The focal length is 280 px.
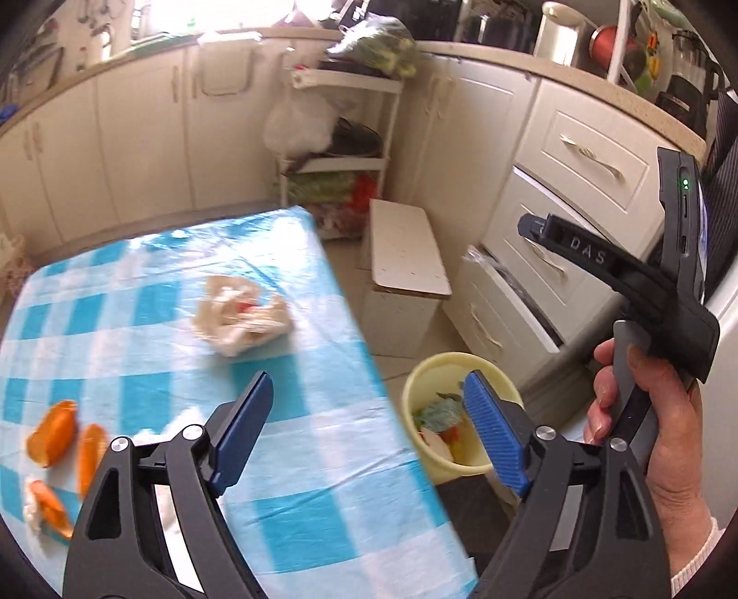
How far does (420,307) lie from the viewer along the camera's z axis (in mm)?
628

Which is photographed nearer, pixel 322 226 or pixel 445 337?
pixel 445 337

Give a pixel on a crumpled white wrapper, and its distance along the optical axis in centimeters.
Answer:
(240, 316), 20.9 centimeters

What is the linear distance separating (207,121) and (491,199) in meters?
0.926

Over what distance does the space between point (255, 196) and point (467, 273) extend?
842 millimetres

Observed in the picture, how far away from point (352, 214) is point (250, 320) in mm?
847

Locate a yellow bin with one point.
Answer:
(418, 392)

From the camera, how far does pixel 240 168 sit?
90.1 centimetres

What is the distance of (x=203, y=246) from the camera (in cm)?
29.9

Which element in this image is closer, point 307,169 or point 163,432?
point 163,432

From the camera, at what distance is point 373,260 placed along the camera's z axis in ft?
1.995

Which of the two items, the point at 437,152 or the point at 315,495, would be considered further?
the point at 437,152

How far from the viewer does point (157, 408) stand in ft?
0.554

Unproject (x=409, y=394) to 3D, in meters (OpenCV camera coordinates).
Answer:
(0.065, 0.144, 0.411)

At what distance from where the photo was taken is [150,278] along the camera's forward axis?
254 mm

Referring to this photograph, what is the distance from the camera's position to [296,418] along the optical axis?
19.3cm

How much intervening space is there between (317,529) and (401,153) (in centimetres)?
101.0

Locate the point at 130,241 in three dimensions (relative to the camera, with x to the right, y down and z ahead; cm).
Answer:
(-32.3, -8.0, 28.1)

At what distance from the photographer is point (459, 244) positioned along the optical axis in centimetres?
73.4

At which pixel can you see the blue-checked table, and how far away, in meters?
(139,332), 0.209 meters
